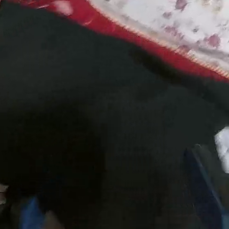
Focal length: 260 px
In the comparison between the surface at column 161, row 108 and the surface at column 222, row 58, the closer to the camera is the surface at column 161, row 108.
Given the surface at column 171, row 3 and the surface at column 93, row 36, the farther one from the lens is the surface at column 171, row 3.
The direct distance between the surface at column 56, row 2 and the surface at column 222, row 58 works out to 318mm.
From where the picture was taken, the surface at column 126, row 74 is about 274mm away.
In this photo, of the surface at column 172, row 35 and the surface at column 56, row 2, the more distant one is the surface at column 172, row 35.
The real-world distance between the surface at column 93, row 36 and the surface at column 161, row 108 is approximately 114mm.
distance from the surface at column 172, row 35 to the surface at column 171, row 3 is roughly 57mm
